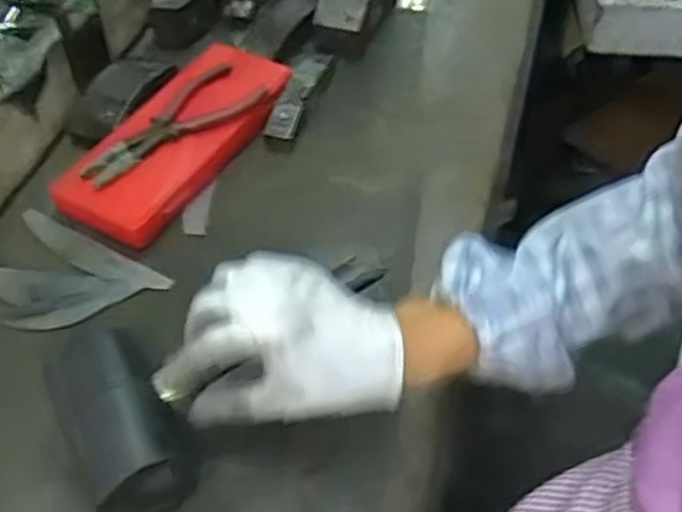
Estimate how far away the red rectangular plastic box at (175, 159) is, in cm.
68.7
